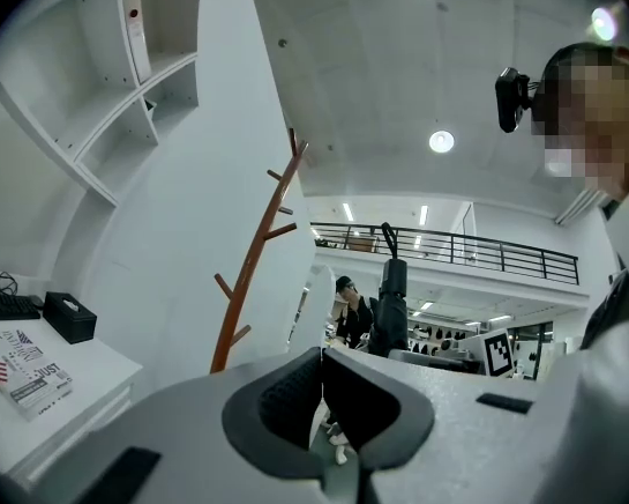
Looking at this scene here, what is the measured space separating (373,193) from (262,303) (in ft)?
16.84

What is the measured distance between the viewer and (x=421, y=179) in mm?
4498

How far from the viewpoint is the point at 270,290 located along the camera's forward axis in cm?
169.3

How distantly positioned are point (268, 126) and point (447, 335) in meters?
5.04

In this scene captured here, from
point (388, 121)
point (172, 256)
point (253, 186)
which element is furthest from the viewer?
point (388, 121)

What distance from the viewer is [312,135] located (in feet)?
15.84

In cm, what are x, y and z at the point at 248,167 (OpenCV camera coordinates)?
(-51.1, -66.8, 125.6)

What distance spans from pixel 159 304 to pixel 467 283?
4.79m

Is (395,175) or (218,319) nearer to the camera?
(218,319)

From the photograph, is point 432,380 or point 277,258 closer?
point 432,380

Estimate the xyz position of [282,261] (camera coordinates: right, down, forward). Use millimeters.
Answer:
(-347, 104, 1847)

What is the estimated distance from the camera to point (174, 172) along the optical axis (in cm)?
75.8

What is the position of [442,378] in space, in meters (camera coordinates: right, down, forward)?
(0.058, 0.056, 0.056)

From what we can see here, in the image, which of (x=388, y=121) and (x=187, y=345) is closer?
(x=187, y=345)

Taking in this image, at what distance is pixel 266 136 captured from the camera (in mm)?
1383

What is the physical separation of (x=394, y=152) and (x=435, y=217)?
8.479 feet

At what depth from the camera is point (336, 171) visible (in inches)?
216.40

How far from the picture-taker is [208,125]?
0.88 meters

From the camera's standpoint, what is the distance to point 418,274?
3642mm

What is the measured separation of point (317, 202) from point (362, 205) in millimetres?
1765

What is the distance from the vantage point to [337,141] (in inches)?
186.61

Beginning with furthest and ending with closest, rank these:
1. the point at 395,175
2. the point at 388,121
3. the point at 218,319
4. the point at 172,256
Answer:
the point at 395,175 > the point at 388,121 > the point at 218,319 > the point at 172,256

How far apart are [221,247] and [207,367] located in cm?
88.7
